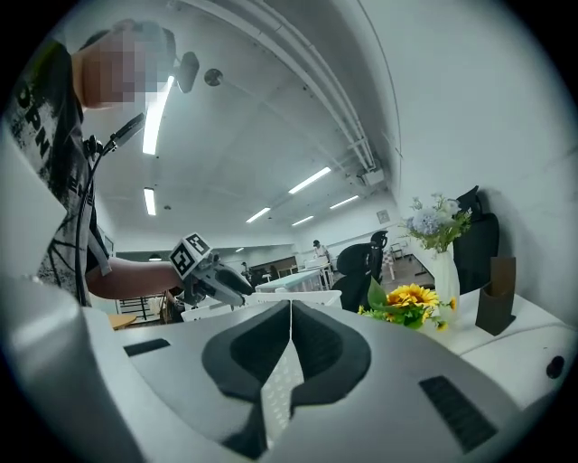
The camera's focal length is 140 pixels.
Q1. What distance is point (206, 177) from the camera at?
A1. ~3.26 m

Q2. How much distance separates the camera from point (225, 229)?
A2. ~5.18 m

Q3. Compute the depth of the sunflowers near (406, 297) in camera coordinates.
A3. ~0.23 m

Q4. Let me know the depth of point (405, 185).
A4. ~2.16 m

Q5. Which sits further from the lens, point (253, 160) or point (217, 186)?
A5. point (217, 186)

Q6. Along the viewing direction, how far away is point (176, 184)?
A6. ~3.05 m

